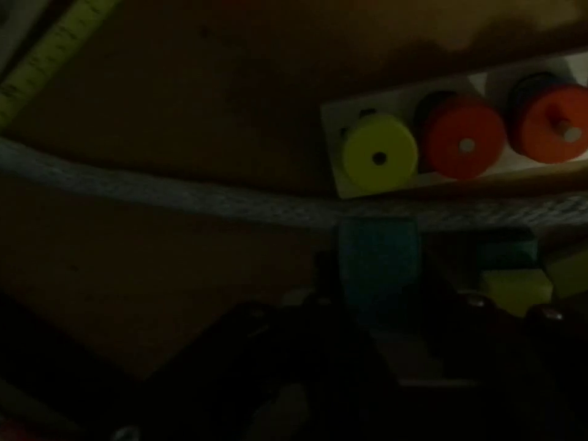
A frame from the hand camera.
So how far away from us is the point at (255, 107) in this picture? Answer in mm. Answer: Roughly 249mm from the viewpoint.
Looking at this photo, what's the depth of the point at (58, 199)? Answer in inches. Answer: Close to 11.4in.
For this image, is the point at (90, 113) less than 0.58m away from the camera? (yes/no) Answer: yes
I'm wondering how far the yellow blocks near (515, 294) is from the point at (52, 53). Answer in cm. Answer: I'd say 28.2cm.
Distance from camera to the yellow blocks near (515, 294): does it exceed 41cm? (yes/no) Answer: no
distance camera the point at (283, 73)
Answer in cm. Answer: 23.9cm, roughly.
